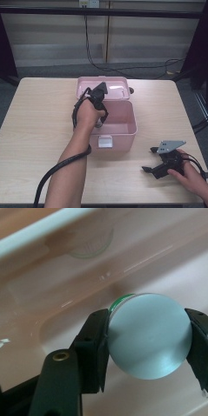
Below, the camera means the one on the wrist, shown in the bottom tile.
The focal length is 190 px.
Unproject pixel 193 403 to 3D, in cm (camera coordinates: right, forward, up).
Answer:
(8.6, 17.0, -8.8)

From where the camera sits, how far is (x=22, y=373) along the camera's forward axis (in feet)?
0.571

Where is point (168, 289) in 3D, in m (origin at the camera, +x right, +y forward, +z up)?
(0.058, 0.164, 0.020)

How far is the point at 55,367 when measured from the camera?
0.215 ft

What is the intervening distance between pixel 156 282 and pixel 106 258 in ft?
0.161

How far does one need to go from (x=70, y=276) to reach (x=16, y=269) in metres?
0.044

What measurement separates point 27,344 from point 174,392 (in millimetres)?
140

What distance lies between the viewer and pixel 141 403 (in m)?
0.172

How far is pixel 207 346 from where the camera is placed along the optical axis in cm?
7.0

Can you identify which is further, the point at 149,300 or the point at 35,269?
the point at 35,269

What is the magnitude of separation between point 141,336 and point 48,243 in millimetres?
121

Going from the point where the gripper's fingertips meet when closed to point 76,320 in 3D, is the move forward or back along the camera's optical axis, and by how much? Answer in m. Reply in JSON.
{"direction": "forward", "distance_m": 0.058}

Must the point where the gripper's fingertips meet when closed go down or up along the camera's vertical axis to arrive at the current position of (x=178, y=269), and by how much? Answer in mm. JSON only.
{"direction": "up", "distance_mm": 45}

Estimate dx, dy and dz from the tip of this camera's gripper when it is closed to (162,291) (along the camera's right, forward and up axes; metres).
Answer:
(0.028, 0.053, 0.026)

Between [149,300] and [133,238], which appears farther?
[133,238]

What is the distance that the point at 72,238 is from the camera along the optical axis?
16.3 cm

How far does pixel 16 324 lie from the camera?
17.1 cm

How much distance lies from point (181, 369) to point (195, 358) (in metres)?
0.097

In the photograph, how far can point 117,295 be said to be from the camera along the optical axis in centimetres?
16.6

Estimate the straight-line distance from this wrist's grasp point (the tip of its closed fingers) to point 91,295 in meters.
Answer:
0.069

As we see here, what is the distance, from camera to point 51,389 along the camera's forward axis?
56 mm

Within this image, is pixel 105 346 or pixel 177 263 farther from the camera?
pixel 177 263

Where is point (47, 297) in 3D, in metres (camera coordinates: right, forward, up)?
(-0.048, 0.168, 0.013)

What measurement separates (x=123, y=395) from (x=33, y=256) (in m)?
0.145

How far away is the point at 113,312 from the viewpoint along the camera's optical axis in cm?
9.0
